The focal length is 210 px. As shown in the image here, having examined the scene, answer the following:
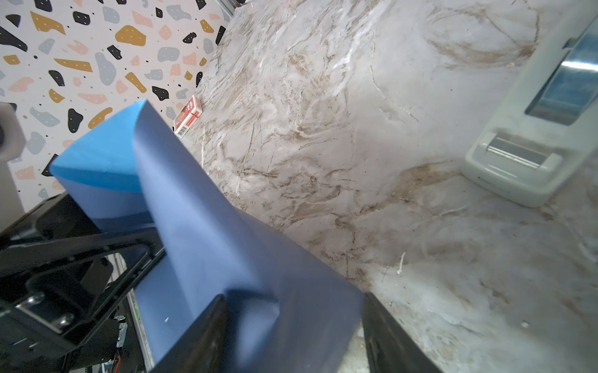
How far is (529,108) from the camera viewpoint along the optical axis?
0.134m

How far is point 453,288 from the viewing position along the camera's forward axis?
15.4 centimetres

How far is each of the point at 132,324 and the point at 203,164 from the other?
0.303 meters

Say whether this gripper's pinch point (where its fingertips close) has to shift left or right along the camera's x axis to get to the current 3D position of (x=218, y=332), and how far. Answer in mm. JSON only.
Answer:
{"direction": "left", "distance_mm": 29}

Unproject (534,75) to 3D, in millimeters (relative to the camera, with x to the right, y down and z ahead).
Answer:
(153, -65, 133)

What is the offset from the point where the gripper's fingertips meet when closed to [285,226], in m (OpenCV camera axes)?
(-0.010, -0.002, 0.166)

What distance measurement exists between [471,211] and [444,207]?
0.017 metres

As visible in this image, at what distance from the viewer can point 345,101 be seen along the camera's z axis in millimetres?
268

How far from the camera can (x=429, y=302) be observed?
0.159m

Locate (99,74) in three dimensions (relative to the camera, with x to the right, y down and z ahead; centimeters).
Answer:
(-46.6, -24.6, 50.0)

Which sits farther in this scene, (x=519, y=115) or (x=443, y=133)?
(x=443, y=133)

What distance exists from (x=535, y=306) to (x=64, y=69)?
2.621ft

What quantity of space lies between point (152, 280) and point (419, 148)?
0.784 ft

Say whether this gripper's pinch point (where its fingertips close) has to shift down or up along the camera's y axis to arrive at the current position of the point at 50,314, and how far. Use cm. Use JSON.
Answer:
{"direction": "down", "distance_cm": 1.9}

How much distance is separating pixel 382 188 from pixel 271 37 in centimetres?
39.0

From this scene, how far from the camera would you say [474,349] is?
0.454 feet

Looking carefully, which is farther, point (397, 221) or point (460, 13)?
point (460, 13)

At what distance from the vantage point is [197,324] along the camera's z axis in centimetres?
7.3

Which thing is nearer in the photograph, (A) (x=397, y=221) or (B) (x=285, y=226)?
(A) (x=397, y=221)

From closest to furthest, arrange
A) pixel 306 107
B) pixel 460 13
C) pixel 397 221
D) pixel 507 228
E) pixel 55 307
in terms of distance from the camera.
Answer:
pixel 55 307 < pixel 507 228 < pixel 397 221 < pixel 460 13 < pixel 306 107

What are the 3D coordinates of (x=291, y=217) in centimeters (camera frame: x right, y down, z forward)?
(-0.3, 3.9, 25.7)

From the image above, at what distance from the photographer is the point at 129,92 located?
0.546m

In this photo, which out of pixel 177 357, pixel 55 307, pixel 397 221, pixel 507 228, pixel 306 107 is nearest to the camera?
pixel 177 357

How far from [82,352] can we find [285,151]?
1.434 ft

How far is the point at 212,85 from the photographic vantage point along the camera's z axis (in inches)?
20.67

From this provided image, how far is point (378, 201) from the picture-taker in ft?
0.671

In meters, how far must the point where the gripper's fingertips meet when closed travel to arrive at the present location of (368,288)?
0.119
